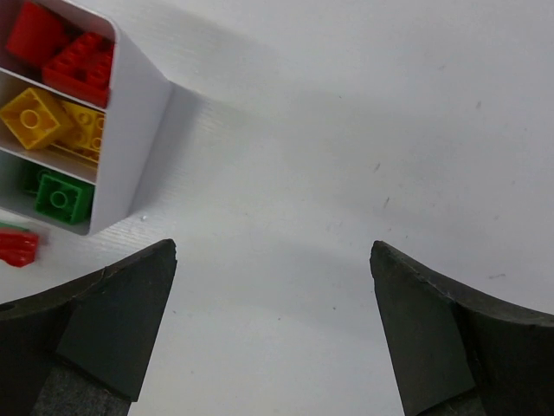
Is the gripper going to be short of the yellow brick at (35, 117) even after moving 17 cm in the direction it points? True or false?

false

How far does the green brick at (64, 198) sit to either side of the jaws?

left 17.4 cm

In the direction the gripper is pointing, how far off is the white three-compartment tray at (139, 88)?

around 12.8 cm

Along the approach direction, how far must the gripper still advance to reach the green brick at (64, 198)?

around 9.8 cm

